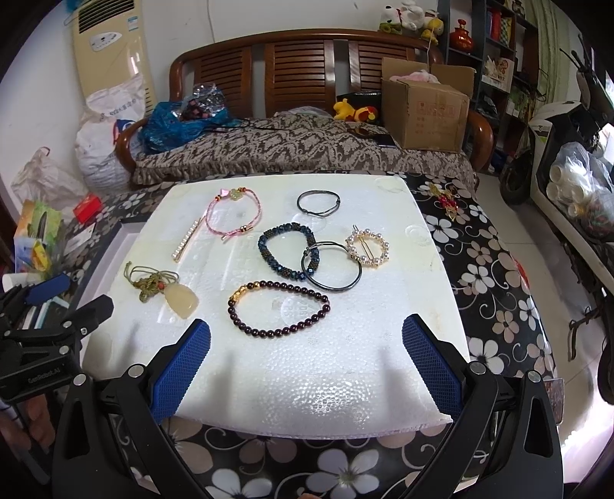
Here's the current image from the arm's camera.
Input: Which would the camera see as farther away: the point at x=420, y=409 or the point at x=167, y=171?
Output: My answer is the point at x=167, y=171.
Input: Does the point at x=131, y=383 appear closer to the camera than the point at x=342, y=445 in this picture? Return a boolean.
Output: True
Input: depth from camera for the point at x=455, y=262
Roughly is fine.
Output: Looks like 0.31 m.
Input: Which has more distance from the camera: the point at x=137, y=300 or the point at x=191, y=65?
Output: The point at x=191, y=65.
Input: how far is the point at x=342, y=445 from the point at x=131, y=383 in real life
Roughly is fine.
Output: It's about 0.21 m.
